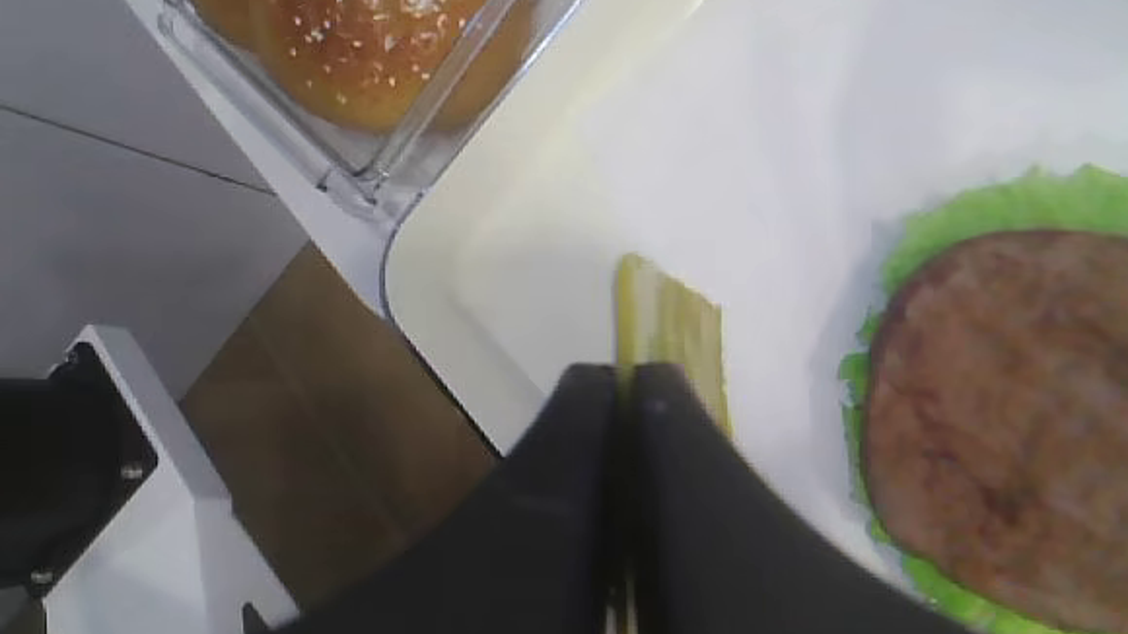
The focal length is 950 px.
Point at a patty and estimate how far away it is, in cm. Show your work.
Location: (1053, 450)
Opposite edges: (1053, 232), (1053, 625)
Size in pixels = 625 − 232 = 393 px
True size ≈ 8.6 cm
Distance = focal length × true size / size in pixels = 950 × 8.6 / 393 = 20.8 cm
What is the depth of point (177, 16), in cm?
36.0
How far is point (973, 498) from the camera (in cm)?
21.5
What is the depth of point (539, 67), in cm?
31.1
